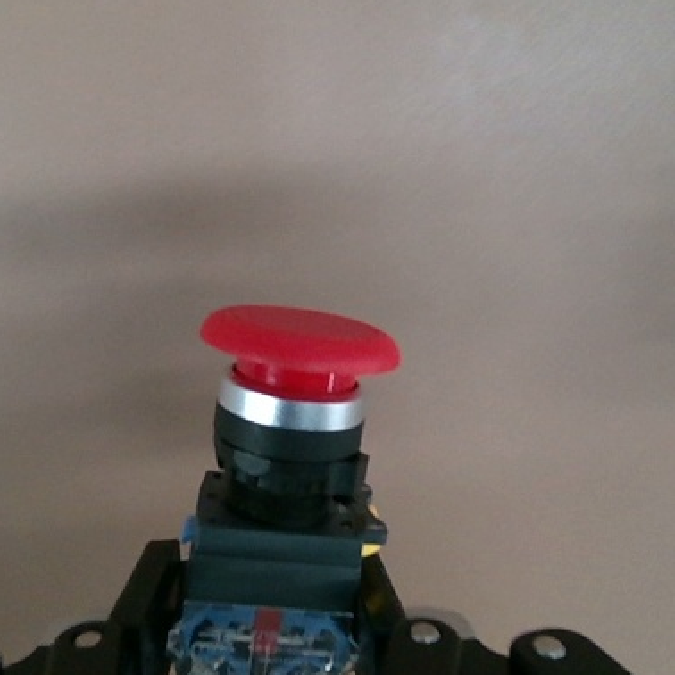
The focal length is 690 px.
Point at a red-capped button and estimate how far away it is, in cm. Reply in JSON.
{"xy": [293, 352], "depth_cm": 12.8}
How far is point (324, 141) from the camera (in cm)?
29.2
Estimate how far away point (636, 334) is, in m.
0.305
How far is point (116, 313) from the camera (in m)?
0.316
